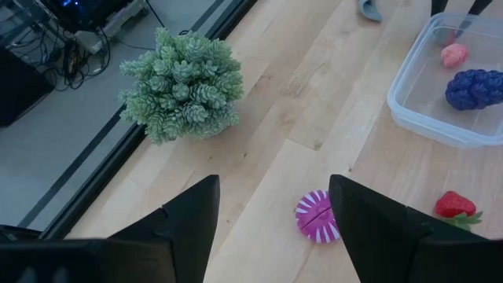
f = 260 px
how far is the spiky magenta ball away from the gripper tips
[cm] 17.0 cm
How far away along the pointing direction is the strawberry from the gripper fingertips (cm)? 11.5 cm
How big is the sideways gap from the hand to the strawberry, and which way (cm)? right: 18.9 cm
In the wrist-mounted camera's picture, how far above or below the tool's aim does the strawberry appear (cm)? down: 8.6 cm
